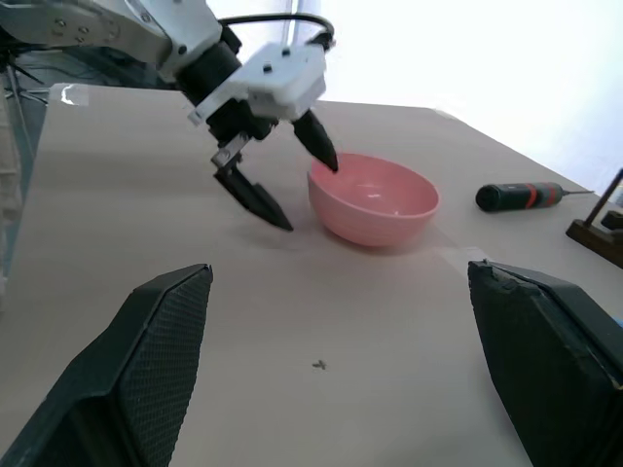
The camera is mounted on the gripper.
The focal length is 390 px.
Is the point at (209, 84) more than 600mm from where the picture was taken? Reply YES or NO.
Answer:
NO.
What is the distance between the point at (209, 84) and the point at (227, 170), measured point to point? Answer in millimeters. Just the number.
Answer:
66
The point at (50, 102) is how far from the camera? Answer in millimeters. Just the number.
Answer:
497
